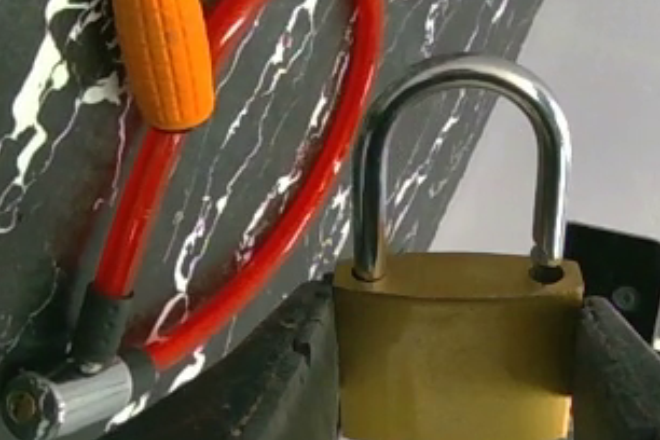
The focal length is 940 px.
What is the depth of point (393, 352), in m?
0.139
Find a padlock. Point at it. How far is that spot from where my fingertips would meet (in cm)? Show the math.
Where the fingertips would meet: pixel (455, 316), depth ~ 14.9 cm
Padlock: pixel (451, 320), depth ~ 13.7 cm
Ahead = object depth - fingertip depth = 13.7 - 14.9 = -1.2 cm
Right of the fingertips ~ 0.0 cm
Down from the fingertips ~ -0.1 cm
Straight-line distance = sqrt(ahead**2 + right**2 + down**2) = sqrt((-1.2)**2 + 0.0**2 + (-0.1)**2) = 1.2 cm
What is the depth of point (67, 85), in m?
0.282
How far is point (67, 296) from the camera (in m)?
0.326
